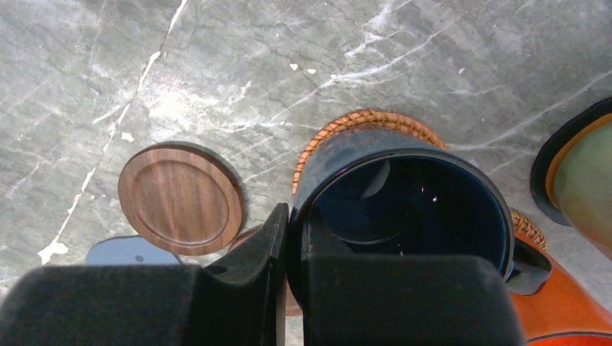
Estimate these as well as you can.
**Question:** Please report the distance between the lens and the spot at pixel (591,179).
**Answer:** 17.1 cm

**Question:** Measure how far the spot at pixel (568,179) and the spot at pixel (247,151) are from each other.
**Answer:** 19.9 cm

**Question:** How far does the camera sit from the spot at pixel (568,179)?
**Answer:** 18.6 cm

